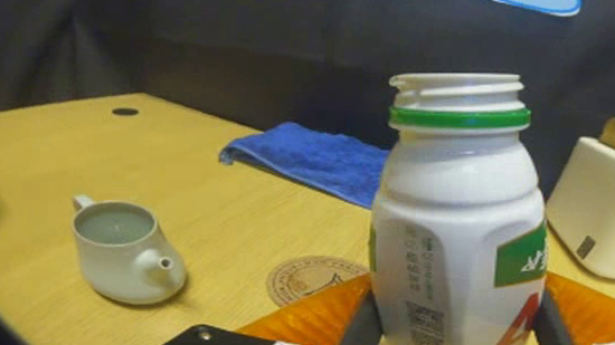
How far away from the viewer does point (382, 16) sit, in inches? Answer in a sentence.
The estimated depth of point (382, 16) from the camera is 20.0 inches.
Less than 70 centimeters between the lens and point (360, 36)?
Yes.
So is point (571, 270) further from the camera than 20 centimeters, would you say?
Yes.
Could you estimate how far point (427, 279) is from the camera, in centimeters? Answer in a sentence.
The distance between the lens and point (427, 279) is 9.5 centimeters.
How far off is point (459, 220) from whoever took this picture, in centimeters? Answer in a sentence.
Relative to the camera, point (459, 220) sits at a depth of 8.5 centimeters.
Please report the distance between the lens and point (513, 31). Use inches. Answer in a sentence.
Point (513, 31) lies at roughly 17.2 inches from the camera.
